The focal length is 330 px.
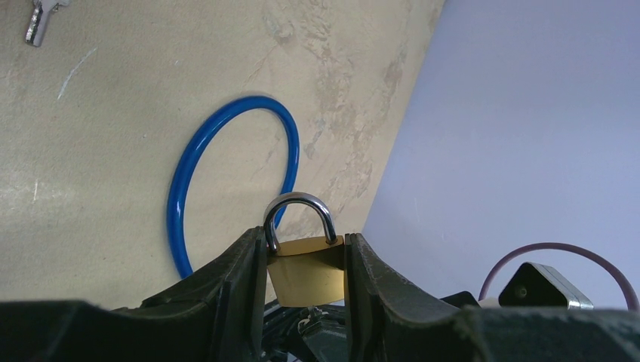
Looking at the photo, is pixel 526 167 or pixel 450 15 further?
pixel 450 15

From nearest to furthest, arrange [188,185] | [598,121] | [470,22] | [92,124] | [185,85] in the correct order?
1. [92,124]
2. [185,85]
3. [188,185]
4. [598,121]
5. [470,22]

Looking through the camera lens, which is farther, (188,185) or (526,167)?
(526,167)

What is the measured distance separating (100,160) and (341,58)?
0.305m

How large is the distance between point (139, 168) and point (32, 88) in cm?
8.0

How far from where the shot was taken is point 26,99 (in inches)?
6.69

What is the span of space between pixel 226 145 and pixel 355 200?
40.2 cm

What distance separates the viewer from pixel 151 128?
0.770 ft

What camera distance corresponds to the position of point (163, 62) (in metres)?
0.224

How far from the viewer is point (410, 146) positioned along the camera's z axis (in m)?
0.773

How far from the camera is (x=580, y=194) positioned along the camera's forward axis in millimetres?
617

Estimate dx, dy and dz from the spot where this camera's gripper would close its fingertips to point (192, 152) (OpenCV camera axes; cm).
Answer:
(-10.0, -5.0, 11.7)

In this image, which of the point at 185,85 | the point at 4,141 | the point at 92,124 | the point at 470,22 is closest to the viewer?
the point at 4,141

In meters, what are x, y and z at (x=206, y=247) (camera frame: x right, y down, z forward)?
(-0.122, 0.066, 0.333)

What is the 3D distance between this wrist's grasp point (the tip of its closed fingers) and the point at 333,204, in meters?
0.423

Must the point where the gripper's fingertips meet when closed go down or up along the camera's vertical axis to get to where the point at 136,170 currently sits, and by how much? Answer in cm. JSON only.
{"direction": "up", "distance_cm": 3.4}

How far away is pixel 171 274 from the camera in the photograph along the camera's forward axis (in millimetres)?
305

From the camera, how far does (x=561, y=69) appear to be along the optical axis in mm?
636

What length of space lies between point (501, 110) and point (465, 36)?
188 mm

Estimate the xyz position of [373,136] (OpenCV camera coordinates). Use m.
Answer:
(0.091, -0.089, 0.617)

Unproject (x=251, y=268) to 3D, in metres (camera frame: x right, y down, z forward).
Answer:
(-0.024, 0.028, 0.106)

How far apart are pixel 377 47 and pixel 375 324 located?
49.8 centimetres

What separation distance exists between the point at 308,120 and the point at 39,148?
0.272 meters

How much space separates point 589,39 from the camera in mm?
616

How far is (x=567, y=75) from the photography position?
631 mm

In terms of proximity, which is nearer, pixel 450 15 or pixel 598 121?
pixel 598 121

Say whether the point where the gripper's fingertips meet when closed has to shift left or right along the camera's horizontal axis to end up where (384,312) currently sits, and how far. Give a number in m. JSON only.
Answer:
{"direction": "right", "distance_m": 0.019}
